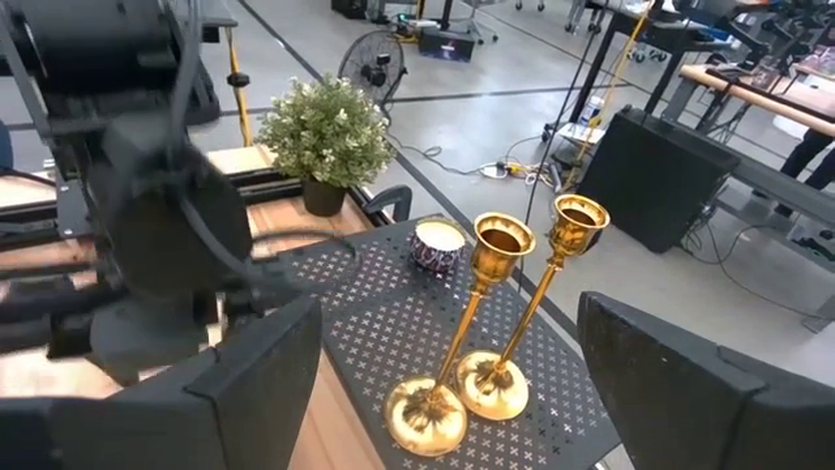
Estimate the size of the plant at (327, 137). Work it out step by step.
True span ≈ 17.0 cm
Edge pixels: (285, 95), (370, 181)
Span in pixels = √((370 − 285)² + (181 − 95)²) = 121 px
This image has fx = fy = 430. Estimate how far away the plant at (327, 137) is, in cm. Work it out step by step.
Depth = focal length × true span ÷ span in pixels = 430 × 17.0 ÷ 121 = 60.4 cm
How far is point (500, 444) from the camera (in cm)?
33.5
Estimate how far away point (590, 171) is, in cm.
242.9
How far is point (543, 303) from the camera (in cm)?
187.0
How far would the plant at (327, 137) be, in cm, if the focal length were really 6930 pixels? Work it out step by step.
Depth = focal length × true span ÷ span in pixels = 6930 × 17.0 ÷ 121 = 973.6 cm
